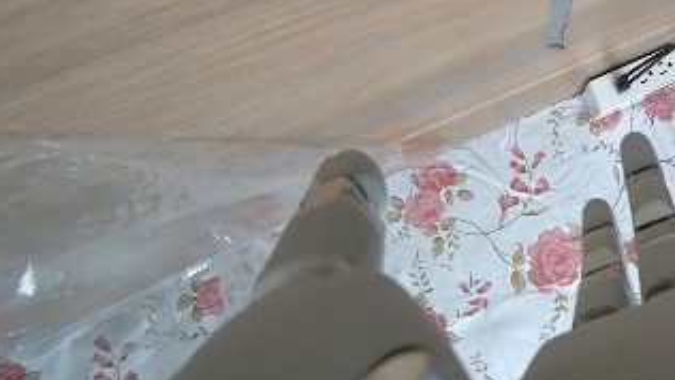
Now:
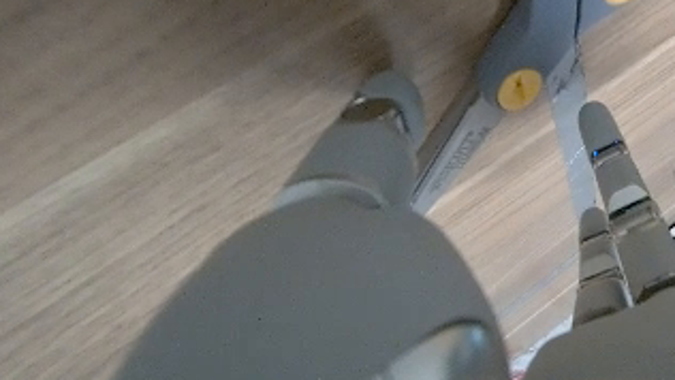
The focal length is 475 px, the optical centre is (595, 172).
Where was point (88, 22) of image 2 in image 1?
out of view
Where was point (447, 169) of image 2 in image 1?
out of view
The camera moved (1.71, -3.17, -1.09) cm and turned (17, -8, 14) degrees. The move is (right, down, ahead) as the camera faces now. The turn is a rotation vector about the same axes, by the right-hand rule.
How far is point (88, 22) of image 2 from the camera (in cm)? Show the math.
Match in image 1: out of view, so can't triangulate
Depth: about 8.7 cm
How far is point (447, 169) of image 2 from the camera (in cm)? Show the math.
Match in image 1: out of view, so can't triangulate
Depth: about 17.5 cm
